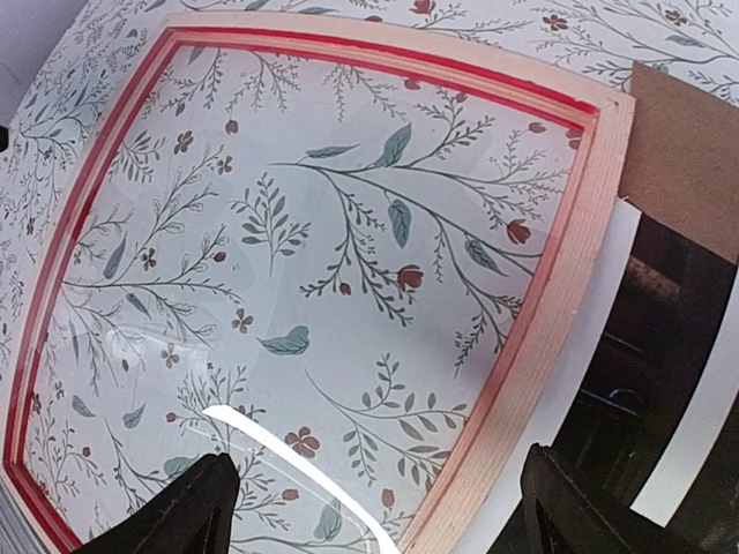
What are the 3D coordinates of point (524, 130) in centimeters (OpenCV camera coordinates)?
(7.5, -7.0, 17.4)

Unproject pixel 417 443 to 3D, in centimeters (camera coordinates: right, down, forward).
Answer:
(2.0, 7.4, 16.2)

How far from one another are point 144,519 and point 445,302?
0.459ft

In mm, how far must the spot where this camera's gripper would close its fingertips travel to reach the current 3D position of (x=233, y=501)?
43

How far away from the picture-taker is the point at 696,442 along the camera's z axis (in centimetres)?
12.3

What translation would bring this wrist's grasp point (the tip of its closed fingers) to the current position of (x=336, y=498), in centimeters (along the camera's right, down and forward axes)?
(-1.8, 5.3, 7.2)

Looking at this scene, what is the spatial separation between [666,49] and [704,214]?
10.7 centimetres

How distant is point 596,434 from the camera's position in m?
0.14

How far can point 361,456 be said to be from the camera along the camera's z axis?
167mm

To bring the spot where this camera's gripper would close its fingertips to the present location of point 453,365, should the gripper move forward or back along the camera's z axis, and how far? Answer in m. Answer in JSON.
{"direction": "forward", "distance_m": 0.071}

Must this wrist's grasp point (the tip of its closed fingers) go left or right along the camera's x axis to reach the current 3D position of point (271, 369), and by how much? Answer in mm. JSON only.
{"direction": "left", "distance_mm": 50}

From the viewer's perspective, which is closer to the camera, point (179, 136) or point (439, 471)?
point (439, 471)

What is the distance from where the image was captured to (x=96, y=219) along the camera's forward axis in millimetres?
241

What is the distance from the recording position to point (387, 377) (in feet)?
0.56

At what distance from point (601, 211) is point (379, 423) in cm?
13.1

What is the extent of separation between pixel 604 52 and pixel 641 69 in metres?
0.02

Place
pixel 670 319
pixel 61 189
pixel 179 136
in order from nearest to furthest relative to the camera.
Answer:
pixel 670 319, pixel 179 136, pixel 61 189

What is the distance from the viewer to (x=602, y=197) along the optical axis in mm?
141

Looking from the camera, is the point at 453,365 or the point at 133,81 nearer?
the point at 453,365

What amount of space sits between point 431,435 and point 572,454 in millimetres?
62

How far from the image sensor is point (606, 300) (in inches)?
5.71

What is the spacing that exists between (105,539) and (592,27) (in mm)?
292

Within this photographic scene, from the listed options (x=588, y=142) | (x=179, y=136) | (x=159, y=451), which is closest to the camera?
(x=588, y=142)

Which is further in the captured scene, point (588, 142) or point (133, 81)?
point (133, 81)

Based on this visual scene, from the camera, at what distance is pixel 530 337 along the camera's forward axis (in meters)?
0.14

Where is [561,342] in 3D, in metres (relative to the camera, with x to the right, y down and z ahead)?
(0.072, 0.026, 0.136)

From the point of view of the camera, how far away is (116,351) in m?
0.21
